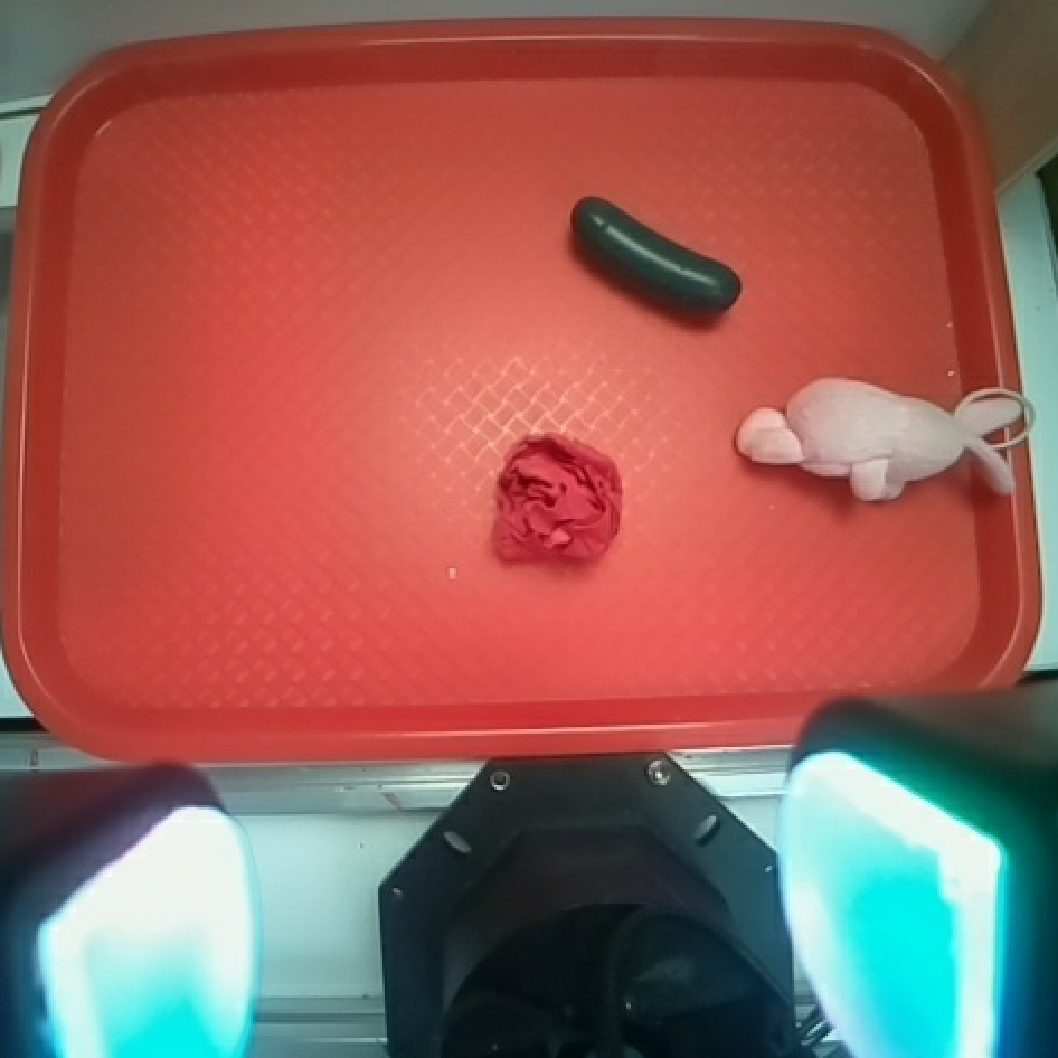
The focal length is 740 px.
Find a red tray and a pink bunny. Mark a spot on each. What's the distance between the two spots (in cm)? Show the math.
Red tray: pixel (294, 649), depth: about 29.4 cm
Pink bunny: pixel (871, 437), depth: about 27.0 cm
Gap across the image: about 23.5 cm
Depth gap = 29.4 - 27.0 = 2.4 cm
Distance = sqrt(gap across the image^2 + depth gap^2) = sqrt(23.5^2 + 2.4^2) = 23.6 cm
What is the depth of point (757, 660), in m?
0.296
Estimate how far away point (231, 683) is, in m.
0.292
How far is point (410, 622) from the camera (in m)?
0.295
